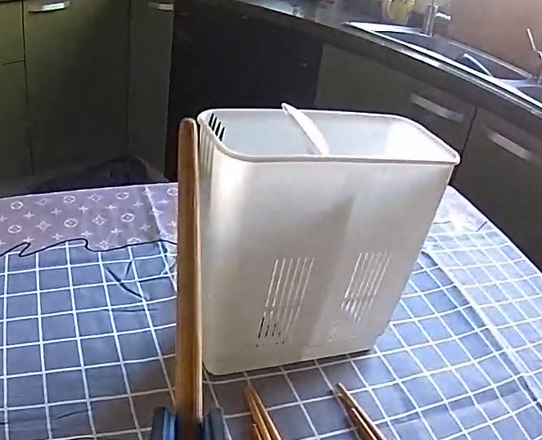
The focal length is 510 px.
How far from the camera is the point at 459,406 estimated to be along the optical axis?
1.077ft

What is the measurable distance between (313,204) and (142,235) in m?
0.22

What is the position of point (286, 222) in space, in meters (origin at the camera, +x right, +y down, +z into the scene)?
(0.008, 0.001, 0.257)

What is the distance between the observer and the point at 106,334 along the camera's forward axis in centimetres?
32.9

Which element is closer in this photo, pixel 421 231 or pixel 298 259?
pixel 298 259

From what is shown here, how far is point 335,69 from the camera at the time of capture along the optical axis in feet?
3.73

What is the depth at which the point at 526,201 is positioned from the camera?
2.874ft

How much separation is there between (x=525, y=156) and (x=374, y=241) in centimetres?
71.7

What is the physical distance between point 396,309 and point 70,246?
0.28m

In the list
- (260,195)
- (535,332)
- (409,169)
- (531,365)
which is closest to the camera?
(260,195)

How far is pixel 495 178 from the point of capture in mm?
915

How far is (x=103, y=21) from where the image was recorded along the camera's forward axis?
162.9cm

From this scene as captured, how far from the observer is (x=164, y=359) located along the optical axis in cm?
31.9

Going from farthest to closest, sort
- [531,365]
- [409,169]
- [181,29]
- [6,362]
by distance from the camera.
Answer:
[181,29] > [531,365] > [6,362] > [409,169]

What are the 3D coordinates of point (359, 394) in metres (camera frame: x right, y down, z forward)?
(0.062, 0.115, 0.323)

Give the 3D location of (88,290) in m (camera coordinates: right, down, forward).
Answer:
(-0.139, 0.052, 0.364)

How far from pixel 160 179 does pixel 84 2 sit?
0.73 metres

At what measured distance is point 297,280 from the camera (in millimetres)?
286

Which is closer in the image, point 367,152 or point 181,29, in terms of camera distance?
point 367,152

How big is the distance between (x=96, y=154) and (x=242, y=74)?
83.0 cm

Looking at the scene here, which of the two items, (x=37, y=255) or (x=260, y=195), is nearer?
(x=260, y=195)

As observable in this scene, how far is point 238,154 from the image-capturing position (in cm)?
22.9

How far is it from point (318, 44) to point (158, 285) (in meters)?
0.92
